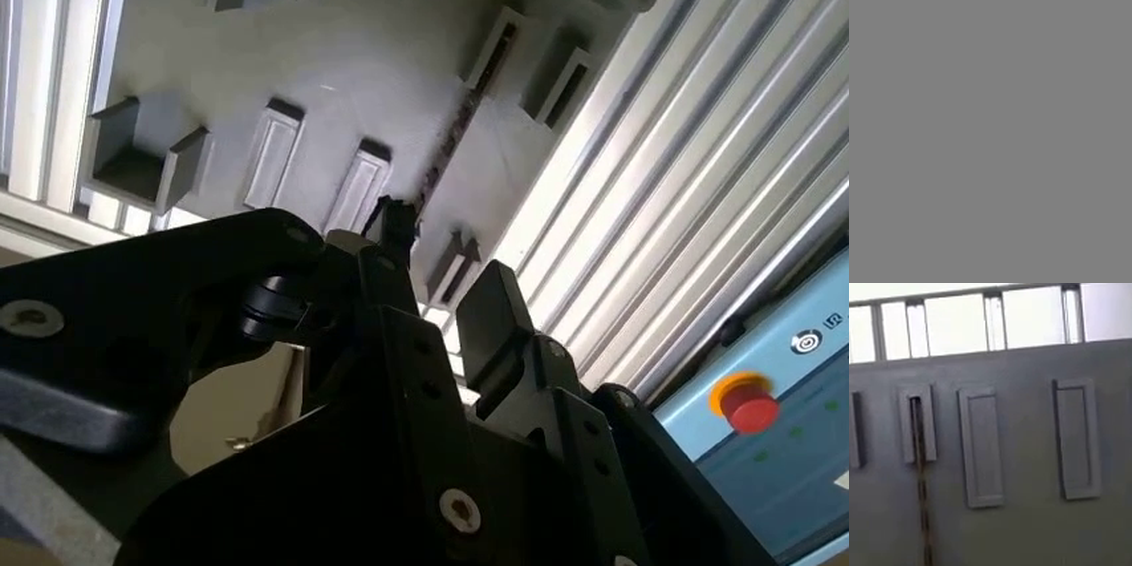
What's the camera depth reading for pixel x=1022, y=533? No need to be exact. Roughly 29 centimeters.
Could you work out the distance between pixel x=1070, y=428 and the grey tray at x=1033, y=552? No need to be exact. approx 6 centimeters
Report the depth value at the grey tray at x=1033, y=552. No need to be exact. The depth is 29 centimeters.
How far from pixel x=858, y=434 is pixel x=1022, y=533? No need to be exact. ~10 centimeters
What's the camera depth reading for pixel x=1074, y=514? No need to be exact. Pixel x=1074, y=514 sits about 29 centimeters away.
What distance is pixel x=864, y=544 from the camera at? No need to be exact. It's about 28 centimeters away.
